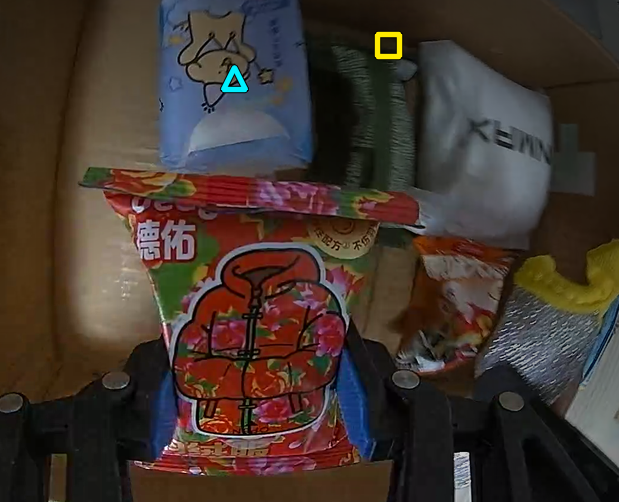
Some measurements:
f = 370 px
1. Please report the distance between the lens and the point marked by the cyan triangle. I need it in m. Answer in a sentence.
Measured from the camera, the point marked by the cyan triangle is 0.152 metres away.
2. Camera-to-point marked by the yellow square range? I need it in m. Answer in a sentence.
Relative to the camera, the point marked by the yellow square sits at a depth of 0.205 metres.
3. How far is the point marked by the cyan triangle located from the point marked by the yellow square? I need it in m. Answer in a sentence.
The point marked by the yellow square lies at a distance from the point marked by the cyan triangle of about 0.115 metres.
